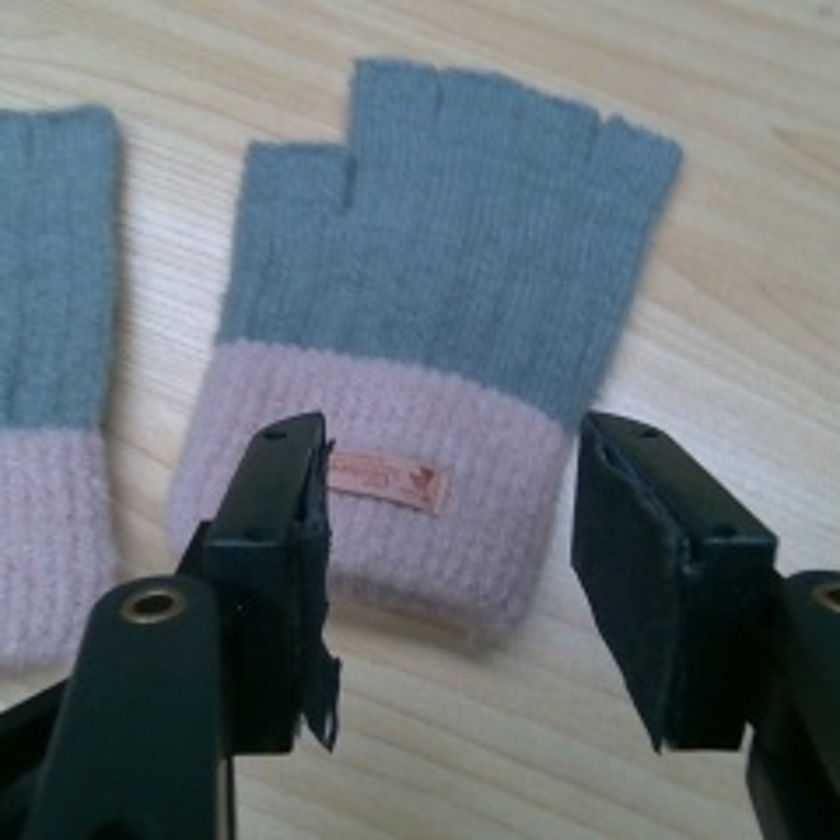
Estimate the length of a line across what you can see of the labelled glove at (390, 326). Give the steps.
Real size ≈ 9.5 cm
Endpoints: (233, 274), (592, 394)
Apparent size = √((592 − 233)² + (394 − 274)²) = 379 px
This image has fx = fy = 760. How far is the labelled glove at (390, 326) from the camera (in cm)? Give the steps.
Depth = focal length × real size ÷ apparent size = 760 × 9.5 ÷ 379 = 19.1 cm
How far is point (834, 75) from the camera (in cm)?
23.2
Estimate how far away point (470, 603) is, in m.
0.158
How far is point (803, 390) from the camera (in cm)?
19.1
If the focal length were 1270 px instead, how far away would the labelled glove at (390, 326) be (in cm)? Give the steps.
Depth = focal length × real size ÷ apparent size = 1270 × 9.5 ÷ 379 = 31.8 cm
